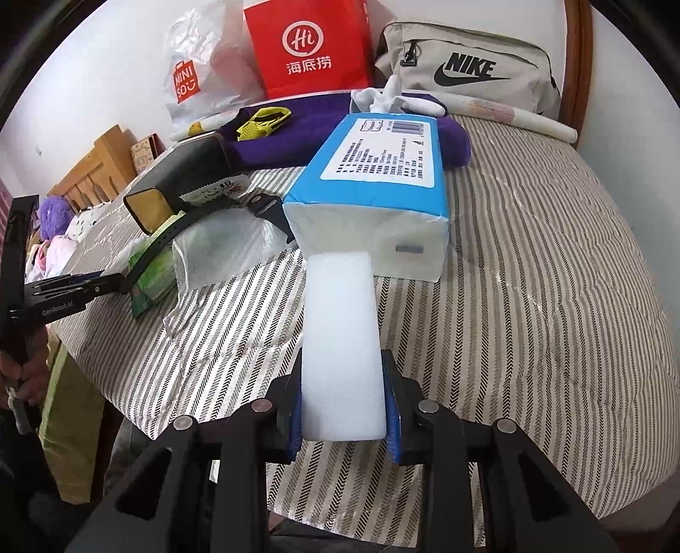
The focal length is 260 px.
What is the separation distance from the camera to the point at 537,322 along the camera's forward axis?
135mm

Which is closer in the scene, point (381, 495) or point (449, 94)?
point (381, 495)

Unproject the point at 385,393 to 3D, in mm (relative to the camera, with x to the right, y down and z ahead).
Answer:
(15, 38, 89)

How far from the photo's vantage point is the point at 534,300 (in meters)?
0.144

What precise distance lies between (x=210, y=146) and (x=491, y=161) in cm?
33.0

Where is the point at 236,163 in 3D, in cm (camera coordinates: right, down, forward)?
(-13.5, -15.6, 27.9)

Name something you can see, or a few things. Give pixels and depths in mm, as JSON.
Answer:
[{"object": "blue tissue pack", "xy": [374, 187], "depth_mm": 128}, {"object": "white foam block", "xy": [340, 340], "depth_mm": 94}]

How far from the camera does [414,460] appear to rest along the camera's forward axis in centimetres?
6.2

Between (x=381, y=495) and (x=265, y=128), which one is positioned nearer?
(x=381, y=495)

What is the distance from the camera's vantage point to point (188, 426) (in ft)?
0.198

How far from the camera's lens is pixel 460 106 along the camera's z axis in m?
0.328

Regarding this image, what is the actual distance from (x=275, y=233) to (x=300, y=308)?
77mm

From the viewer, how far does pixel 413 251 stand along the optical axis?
0.140m

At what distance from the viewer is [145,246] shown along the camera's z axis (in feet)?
0.600

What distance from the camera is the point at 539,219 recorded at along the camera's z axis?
0.189 m

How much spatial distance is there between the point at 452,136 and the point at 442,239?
0.541ft
